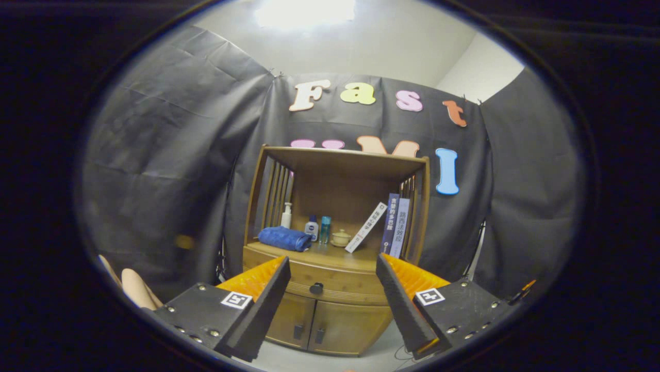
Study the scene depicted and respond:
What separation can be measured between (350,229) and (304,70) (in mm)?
1637

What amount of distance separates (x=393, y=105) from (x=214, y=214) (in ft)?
4.290

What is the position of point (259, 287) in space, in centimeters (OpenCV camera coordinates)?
(-4.7, 6.8, 8.2)

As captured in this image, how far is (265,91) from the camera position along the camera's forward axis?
1.023 meters

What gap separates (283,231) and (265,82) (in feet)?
4.380

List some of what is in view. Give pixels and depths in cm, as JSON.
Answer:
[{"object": "rolled blue towel", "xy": [284, 238], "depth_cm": 52.6}, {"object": "drawer", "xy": [340, 281], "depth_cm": 41.5}, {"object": "small lidded pot", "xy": [341, 238], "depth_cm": 67.0}, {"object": "wooden cabinet", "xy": [334, 310], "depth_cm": 39.2}, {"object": "dark round knob", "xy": [316, 288], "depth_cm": 39.6}]

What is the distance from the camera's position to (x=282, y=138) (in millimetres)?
953

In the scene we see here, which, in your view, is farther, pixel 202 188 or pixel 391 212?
pixel 202 188

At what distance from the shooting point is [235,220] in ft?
2.619

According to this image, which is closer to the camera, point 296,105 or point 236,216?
point 236,216

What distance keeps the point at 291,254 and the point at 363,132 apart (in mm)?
795

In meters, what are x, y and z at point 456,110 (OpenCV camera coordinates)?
(0.910, -0.702, 0.858)

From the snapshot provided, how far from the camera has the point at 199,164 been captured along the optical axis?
592 mm

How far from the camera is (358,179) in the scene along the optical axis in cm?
81.0

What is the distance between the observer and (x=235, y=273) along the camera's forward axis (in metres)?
0.763

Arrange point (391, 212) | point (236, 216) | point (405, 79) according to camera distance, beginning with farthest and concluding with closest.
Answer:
point (405, 79)
point (236, 216)
point (391, 212)

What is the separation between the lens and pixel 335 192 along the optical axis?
0.818m

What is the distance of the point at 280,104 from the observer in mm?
1021
